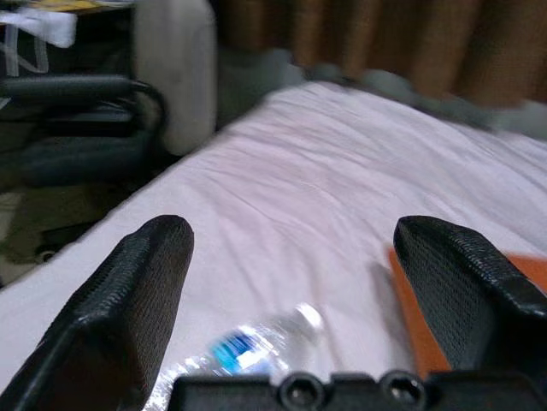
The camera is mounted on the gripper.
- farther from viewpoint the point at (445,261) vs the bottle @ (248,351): The bottle @ (248,351).
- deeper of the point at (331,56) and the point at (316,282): The point at (331,56).
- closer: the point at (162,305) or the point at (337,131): The point at (162,305).
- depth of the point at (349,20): 813 millimeters.
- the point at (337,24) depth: 851 millimeters.
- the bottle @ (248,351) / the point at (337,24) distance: 788 millimeters.
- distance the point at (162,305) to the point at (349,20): 884 millimeters.
